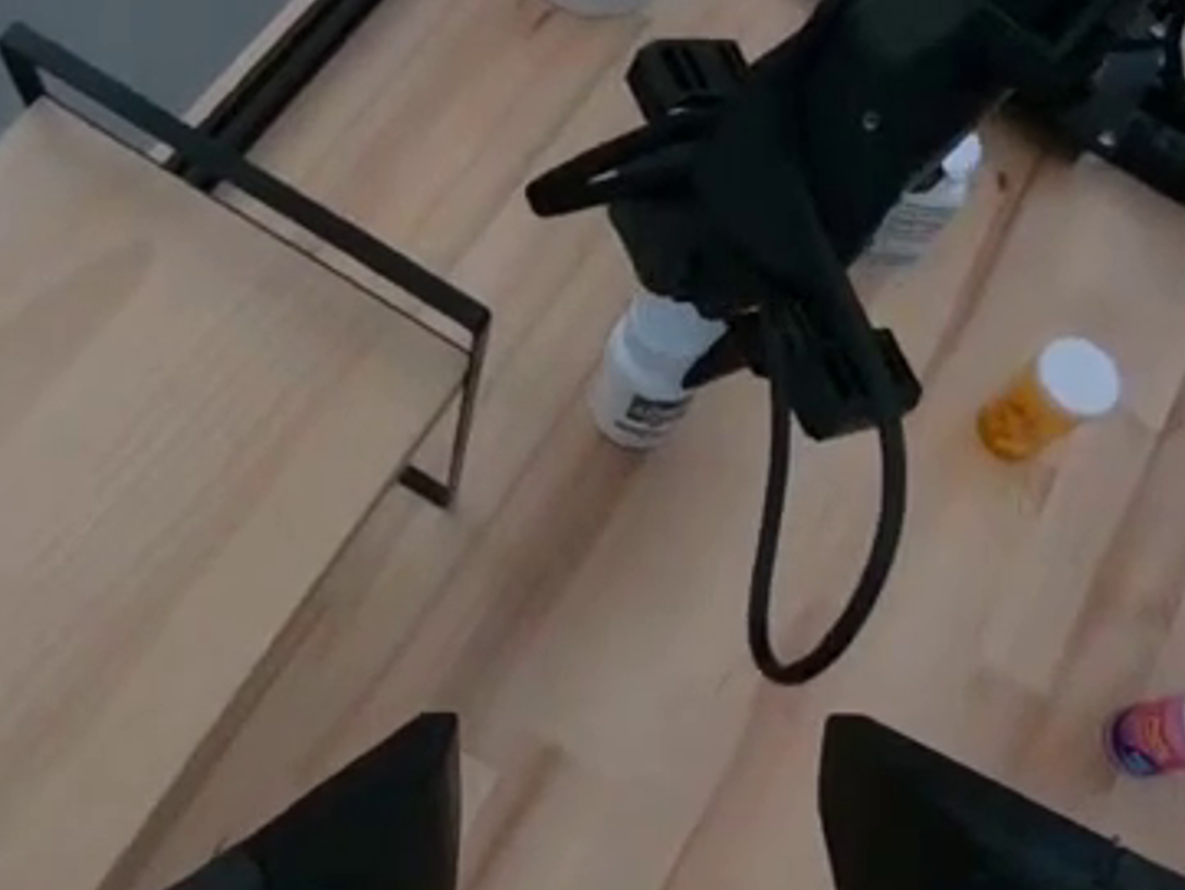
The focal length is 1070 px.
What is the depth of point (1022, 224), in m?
0.654
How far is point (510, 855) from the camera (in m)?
0.495
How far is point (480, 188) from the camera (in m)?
0.599
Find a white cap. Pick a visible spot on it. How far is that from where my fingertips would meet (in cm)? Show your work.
Where the fingertips would meet: pixel (656, 774), depth ~ 11.0 cm
White cap: pixel (1081, 376), depth ~ 54.5 cm
Forward = object depth - fingertip depth = 54.5 - 11.0 = 43.5 cm
Right of the fingertips ~ 26.0 cm
Down from the fingertips ~ -12.8 cm
Total distance = sqrt(forward**2 + right**2 + down**2) = sqrt(43.5**2 + 26.0**2 + (-12.8)**2) = 52.3 cm
